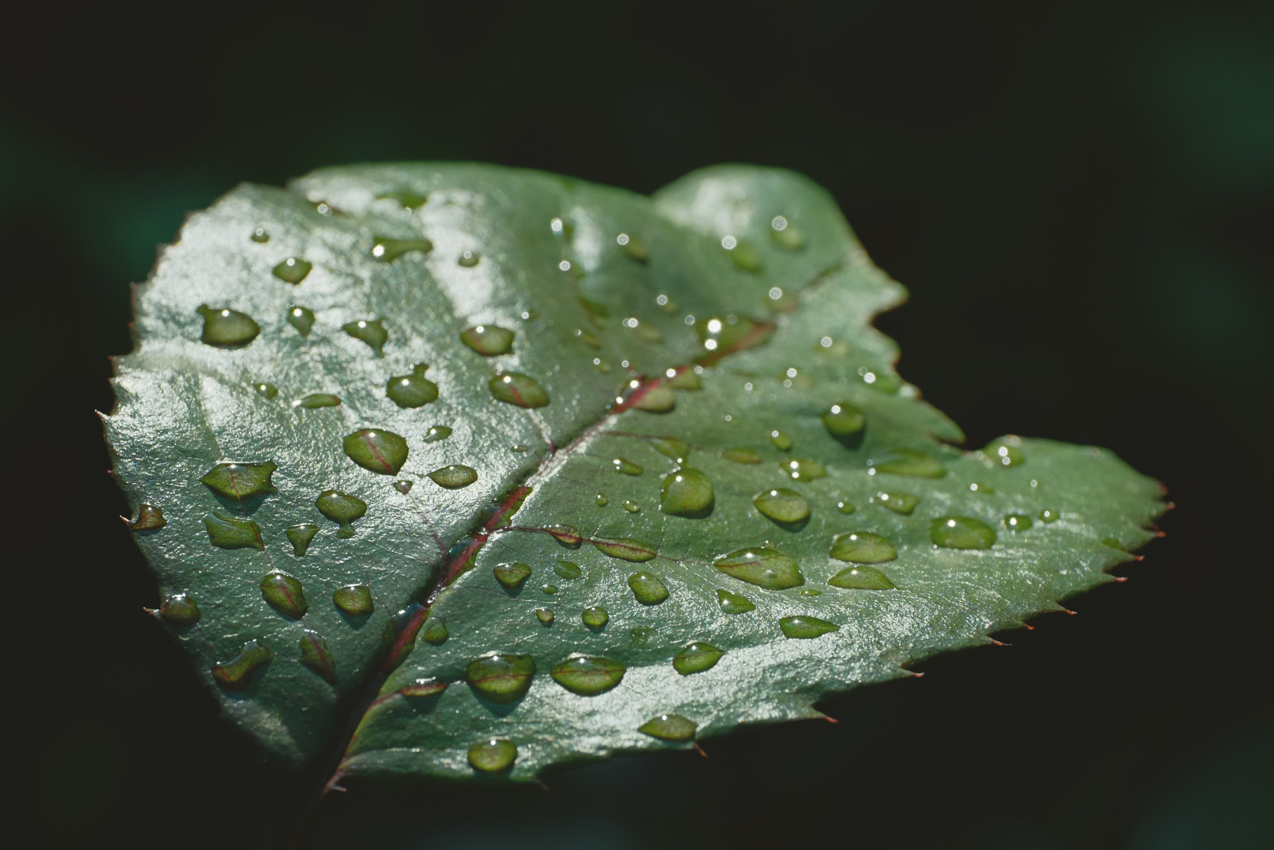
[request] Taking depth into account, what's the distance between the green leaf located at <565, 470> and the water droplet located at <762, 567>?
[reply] About 1.0 centimetres
